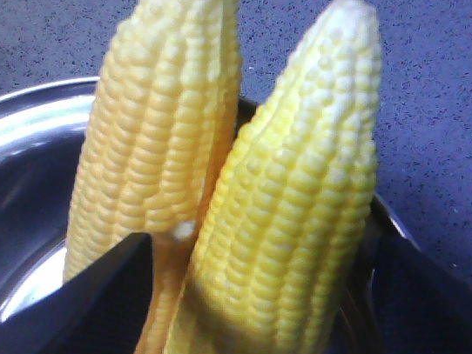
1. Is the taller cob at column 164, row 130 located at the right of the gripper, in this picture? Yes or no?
no
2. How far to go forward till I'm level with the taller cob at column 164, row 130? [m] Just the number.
0.005
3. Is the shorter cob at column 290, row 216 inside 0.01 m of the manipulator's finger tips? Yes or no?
no
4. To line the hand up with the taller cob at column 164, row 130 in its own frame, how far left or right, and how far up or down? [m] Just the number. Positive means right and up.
(-0.026, 0.038)
